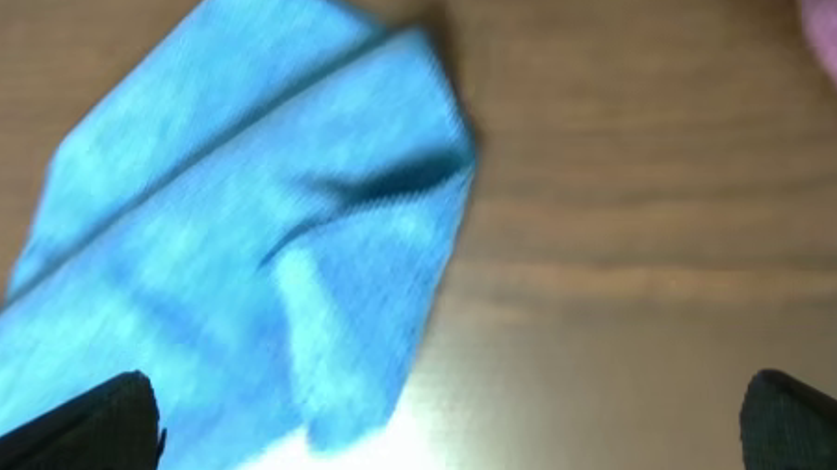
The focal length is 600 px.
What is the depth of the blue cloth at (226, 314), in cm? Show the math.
Real size: about 17.4 cm
Opposite edges: (45, 192), (385, 422)
Size in pixels = sqrt((385 - 45)^2 + (422 - 192)^2) = 410 px
Distance = focal length * real size / size in pixels = 600 * 17.4 / 410 = 25.5 cm
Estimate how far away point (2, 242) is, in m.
0.258
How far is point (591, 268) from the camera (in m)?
0.246
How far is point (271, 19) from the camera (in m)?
0.239
